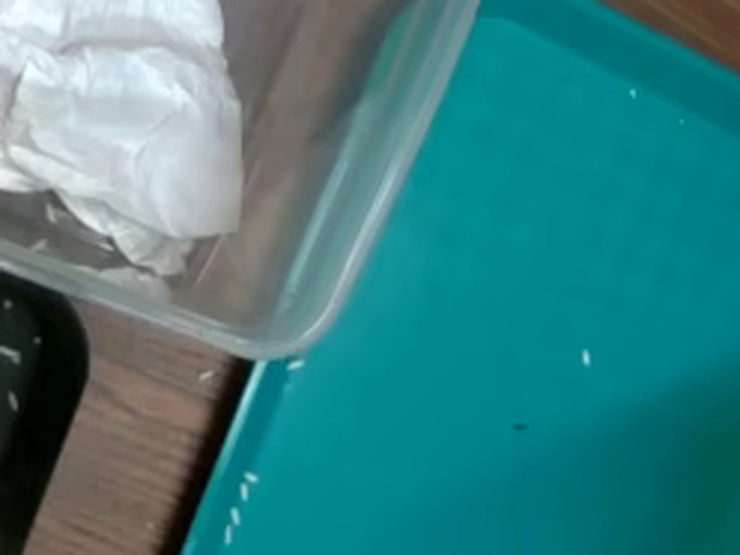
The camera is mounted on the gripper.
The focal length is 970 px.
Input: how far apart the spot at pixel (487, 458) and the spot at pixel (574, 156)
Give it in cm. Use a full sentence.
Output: The spot at pixel (574, 156) lies at a distance from the spot at pixel (487, 458) of about 11.4 centimetres.
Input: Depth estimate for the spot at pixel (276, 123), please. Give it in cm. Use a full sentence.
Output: Looking through the camera, the spot at pixel (276, 123) is about 32.0 centimetres away.
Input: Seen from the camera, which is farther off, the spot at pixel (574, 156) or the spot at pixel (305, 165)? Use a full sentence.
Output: When the spot at pixel (574, 156) and the spot at pixel (305, 165) are compared by camera distance, the farther is the spot at pixel (574, 156).
